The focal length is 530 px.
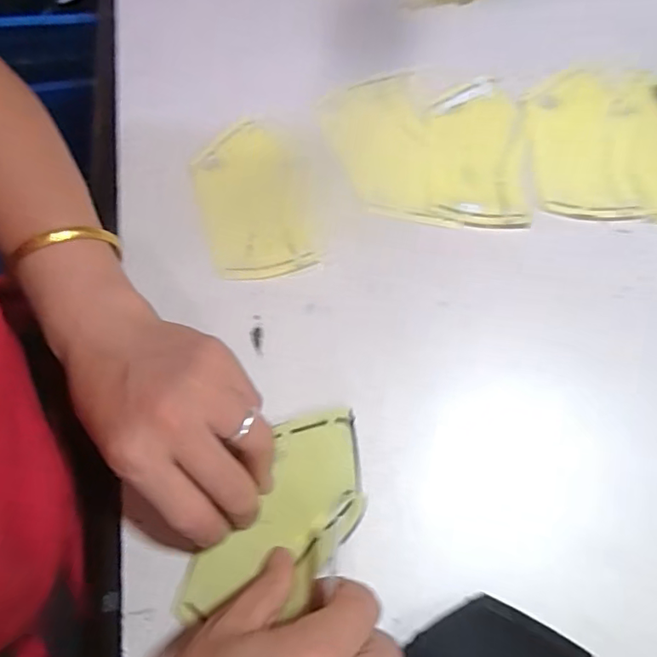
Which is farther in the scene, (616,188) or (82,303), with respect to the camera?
(616,188)

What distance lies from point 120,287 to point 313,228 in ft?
0.452

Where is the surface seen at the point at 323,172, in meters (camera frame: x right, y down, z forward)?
(-0.003, -0.115, 0.393)

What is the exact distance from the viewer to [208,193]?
1.259 feet

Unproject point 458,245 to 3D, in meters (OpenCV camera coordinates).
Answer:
(0.092, -0.059, 0.376)

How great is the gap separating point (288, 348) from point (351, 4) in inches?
14.95

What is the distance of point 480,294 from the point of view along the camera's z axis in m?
0.362

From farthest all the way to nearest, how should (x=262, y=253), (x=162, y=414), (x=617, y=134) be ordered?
(x=617, y=134) → (x=262, y=253) → (x=162, y=414)

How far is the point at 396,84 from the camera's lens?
1.386 ft

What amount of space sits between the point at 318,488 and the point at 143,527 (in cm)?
10.1

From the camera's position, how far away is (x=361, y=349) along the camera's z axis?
1.129ft

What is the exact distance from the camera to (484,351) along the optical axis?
346 millimetres

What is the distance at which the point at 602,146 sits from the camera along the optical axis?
15.71 inches

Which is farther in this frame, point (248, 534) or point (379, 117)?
point (379, 117)

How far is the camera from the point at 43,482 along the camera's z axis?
0.273 m

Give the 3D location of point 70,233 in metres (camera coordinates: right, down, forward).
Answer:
(-0.145, -0.053, 0.299)

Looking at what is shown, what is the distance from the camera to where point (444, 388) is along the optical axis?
13.26 inches

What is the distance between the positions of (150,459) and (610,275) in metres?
0.316

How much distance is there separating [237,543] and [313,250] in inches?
7.50

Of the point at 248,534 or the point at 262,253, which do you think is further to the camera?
the point at 262,253

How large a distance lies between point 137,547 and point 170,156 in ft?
0.885

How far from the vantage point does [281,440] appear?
0.319m

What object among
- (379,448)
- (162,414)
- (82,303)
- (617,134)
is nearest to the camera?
(162,414)
